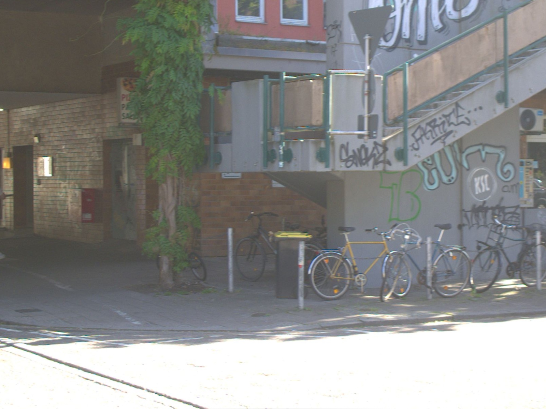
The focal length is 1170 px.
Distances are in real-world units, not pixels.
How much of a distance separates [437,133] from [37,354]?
709cm

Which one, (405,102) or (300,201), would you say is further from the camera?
(300,201)

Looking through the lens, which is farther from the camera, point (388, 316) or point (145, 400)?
point (388, 316)

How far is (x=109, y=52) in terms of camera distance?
2519 centimetres

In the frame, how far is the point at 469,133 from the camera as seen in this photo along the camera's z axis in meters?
16.7

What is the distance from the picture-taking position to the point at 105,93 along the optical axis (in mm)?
25140

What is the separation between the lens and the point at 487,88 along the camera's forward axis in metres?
18.0

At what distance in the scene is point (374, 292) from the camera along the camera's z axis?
644 inches

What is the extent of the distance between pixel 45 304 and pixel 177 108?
11.1 feet

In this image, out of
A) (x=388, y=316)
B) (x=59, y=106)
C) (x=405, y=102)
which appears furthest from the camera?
(x=59, y=106)

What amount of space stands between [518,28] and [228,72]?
5879 mm

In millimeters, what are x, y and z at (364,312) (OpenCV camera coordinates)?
(1192, 1399, 15213)

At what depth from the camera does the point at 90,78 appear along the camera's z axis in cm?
2496

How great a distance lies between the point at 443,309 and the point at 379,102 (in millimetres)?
2888

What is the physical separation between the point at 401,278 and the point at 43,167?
14887 mm

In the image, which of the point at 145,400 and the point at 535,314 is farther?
the point at 535,314

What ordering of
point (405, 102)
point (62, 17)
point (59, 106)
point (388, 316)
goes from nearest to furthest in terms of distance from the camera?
1. point (388, 316)
2. point (405, 102)
3. point (62, 17)
4. point (59, 106)

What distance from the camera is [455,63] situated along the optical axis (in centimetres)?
1658

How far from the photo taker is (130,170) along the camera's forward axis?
25029 millimetres

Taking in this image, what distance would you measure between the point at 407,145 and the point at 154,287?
4.58m

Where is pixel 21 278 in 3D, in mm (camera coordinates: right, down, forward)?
(-4181, 1227, 19491)

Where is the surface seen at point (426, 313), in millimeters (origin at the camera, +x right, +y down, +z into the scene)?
(1996, 1401, 15184)

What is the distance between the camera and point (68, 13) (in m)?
24.4
